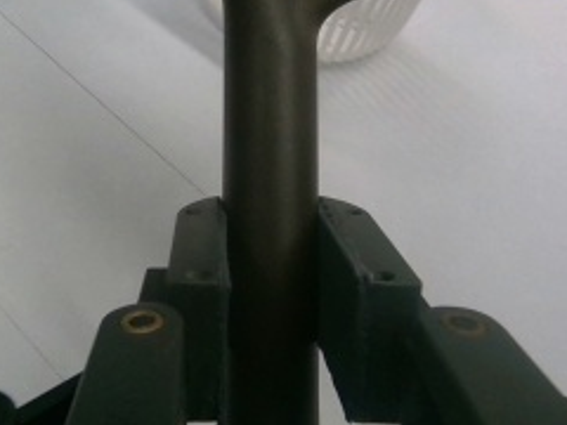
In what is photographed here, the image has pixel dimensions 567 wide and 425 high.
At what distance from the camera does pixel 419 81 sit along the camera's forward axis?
292 millimetres

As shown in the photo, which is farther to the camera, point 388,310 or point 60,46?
point 60,46

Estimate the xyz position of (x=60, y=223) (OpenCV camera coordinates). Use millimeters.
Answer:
(-91, 4, 201)

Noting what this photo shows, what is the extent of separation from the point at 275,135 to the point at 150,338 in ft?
0.12

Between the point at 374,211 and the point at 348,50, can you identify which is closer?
the point at 374,211

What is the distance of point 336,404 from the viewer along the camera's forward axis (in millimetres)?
192

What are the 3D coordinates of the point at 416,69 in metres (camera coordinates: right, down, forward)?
(0.073, -0.079, 0.297)

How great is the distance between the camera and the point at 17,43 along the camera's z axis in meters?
0.24

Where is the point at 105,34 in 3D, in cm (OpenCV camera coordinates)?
(-9.3, -9.3, 25.8)

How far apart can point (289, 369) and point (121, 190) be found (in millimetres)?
150

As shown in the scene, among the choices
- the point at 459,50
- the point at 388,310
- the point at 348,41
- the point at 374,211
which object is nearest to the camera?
the point at 388,310

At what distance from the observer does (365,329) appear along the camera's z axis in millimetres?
74

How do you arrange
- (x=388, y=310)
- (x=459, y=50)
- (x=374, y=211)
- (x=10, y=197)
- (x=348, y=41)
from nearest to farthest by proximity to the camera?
(x=388, y=310), (x=10, y=197), (x=374, y=211), (x=348, y=41), (x=459, y=50)

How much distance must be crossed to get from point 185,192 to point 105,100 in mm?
63

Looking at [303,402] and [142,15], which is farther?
[142,15]

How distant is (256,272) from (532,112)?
0.27 meters

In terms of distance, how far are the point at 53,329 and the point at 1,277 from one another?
0.097 ft

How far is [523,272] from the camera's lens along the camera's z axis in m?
0.24

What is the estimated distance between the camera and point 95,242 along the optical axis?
20.0 cm

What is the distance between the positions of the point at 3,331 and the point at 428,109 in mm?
229

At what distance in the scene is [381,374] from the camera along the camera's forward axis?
0.248 feet

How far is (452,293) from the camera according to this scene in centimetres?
22.7

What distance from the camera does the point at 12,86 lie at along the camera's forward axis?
229 millimetres
